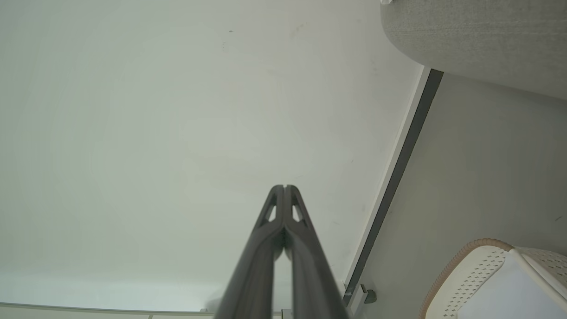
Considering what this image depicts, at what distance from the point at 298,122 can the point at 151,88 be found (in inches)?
16.34

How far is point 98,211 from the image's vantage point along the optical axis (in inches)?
31.70

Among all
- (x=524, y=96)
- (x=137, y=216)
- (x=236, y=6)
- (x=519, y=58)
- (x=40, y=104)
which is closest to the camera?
(x=519, y=58)

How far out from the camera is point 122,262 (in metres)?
0.933

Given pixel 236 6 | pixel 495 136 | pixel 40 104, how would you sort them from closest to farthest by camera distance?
pixel 495 136 → pixel 236 6 → pixel 40 104

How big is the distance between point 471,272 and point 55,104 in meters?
1.087

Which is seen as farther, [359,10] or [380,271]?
[380,271]

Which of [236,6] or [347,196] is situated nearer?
[236,6]

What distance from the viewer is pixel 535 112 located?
1.319 ft

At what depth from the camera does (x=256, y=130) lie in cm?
70.1

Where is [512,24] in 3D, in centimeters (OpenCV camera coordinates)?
(17.4, -10.4, 16.5)

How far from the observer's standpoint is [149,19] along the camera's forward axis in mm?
556

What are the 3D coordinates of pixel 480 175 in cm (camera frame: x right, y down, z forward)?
(46.0, 3.7, 50.5)

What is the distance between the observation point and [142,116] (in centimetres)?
66.2

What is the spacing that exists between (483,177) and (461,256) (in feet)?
0.746

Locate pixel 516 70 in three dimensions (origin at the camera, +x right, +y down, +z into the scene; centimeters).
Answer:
(20.8, -8.0, 19.3)

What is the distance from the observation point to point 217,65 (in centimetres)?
61.3

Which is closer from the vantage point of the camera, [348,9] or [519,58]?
[519,58]

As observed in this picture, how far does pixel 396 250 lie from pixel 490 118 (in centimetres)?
52.4

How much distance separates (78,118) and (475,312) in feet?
3.592

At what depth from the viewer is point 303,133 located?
0.711 meters

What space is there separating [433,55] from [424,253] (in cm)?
60.1

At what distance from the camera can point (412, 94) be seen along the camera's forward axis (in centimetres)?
67.1
